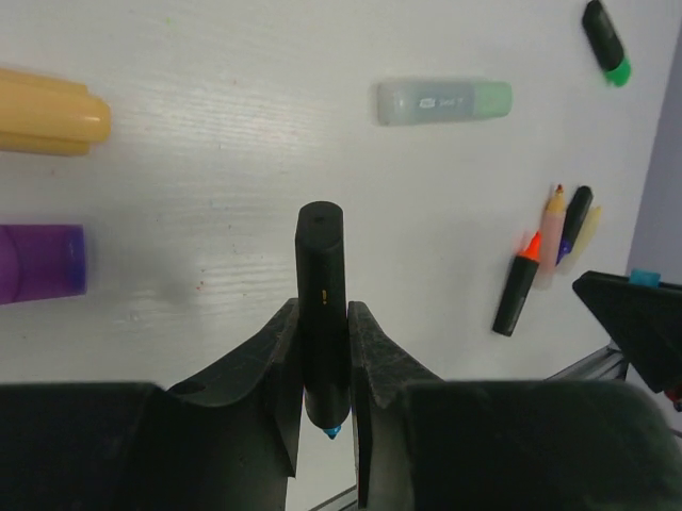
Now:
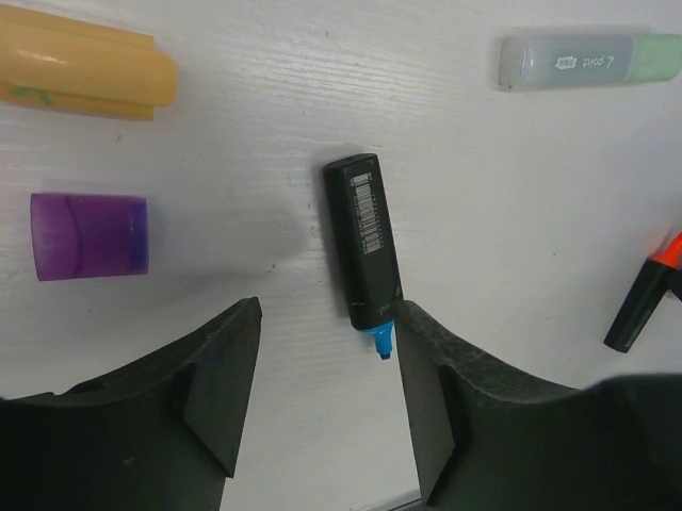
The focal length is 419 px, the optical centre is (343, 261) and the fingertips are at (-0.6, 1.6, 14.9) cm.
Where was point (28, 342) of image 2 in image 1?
out of view
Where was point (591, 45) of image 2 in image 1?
[445, 89]
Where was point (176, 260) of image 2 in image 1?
[112, 280]
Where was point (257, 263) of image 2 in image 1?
[186, 280]
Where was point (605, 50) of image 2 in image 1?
[455, 93]
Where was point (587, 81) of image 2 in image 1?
[444, 117]
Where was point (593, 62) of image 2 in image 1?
[447, 102]
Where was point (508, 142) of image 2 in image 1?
[391, 166]
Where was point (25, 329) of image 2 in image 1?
out of view
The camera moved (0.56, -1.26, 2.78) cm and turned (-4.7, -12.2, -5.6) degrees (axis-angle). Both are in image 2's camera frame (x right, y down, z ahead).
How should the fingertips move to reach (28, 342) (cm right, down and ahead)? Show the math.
Same point in image 1: out of view, so can't triangulate
Estimated depth ≈ 13.6 cm
Right of the camera ≈ -10.4 cm
Down from the camera ≈ 2.7 cm
From the fingertips = (right, down, depth) - fingertips = (-10.4, 2.7, 13.6) - (-0.6, 1.6, 14.9) = (-9.8, 1.1, -1.3) cm
If I closed now, would that point be between the fingertips? no
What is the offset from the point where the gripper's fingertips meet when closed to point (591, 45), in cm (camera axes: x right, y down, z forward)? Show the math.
Same point in image 1: (445, 89)
Lens distortion: small, but the parallax is too slight for a reliable depth
Estimated depth ≈ 19.1 cm
Right of the camera ≈ 11.5 cm
Down from the camera ≈ -10.0 cm
From the fingertips = (right, down, depth) - fingertips = (11.5, -10.0, 19.1) - (-0.6, 1.6, 14.9) = (12.1, -11.6, 4.2) cm
If I closed now, would that point be between the fingertips? no
